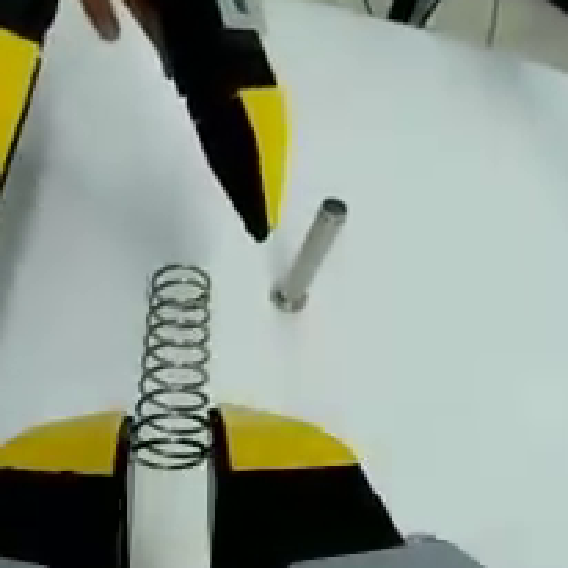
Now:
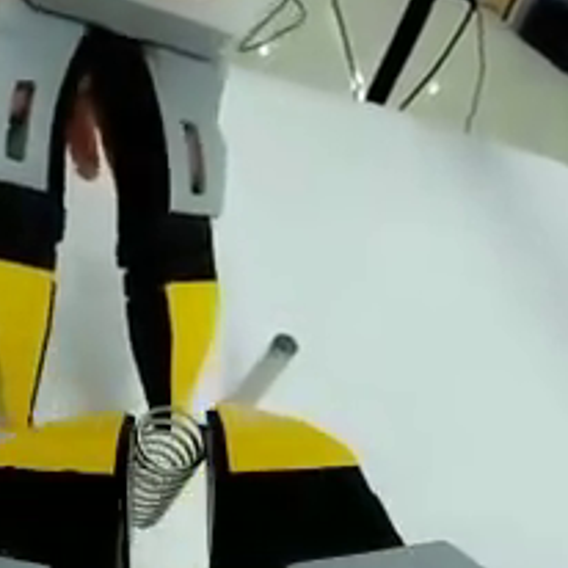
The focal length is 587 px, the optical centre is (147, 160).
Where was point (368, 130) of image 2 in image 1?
[389, 41]
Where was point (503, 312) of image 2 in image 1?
[544, 209]
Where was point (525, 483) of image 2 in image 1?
out of view
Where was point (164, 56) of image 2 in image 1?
out of view
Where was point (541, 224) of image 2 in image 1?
out of view
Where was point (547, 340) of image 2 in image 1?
out of view
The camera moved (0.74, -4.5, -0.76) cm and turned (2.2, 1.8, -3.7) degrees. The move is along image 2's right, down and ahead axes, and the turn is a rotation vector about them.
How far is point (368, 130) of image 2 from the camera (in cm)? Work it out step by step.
In image 1: (389, 41)
Lens distortion: too large to triangulate
Estimated depth: about 51.9 cm
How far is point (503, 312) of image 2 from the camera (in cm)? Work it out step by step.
In image 1: (544, 209)
Lens distortion: too large to triangulate
Estimated depth: about 35.7 cm
